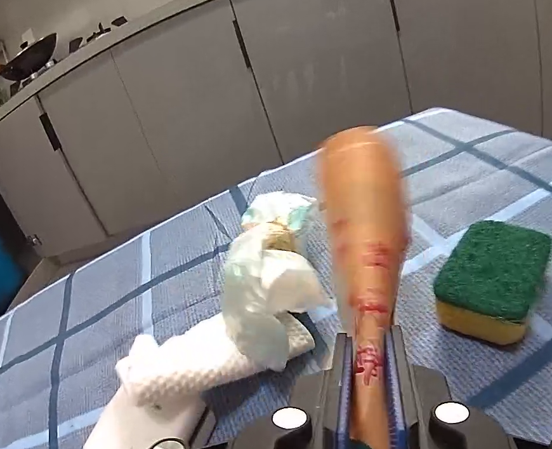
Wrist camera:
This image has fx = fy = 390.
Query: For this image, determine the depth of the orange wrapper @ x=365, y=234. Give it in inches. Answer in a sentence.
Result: I'd estimate 5 inches.
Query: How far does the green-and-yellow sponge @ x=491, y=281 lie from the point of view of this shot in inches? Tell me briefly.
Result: Looks like 7 inches.
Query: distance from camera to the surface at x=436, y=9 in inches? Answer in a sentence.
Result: I'd estimate 35 inches.
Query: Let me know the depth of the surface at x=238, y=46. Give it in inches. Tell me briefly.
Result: Roughly 41 inches.
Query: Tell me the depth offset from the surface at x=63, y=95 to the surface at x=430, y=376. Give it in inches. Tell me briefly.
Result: Just about -44 inches.
